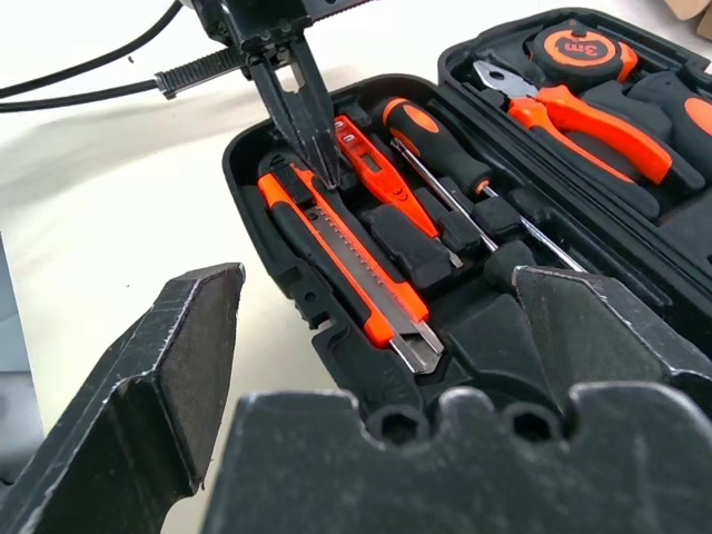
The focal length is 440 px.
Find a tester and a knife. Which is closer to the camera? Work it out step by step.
Tester: at (372, 172), depth ≈ 23.9 cm
Knife: at (346, 251), depth ≈ 21.2 cm
Compare the depths: 21.2 < 23.9
Closer: knife
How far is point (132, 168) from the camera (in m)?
0.286
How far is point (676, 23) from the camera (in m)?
0.318
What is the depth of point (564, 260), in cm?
20.5
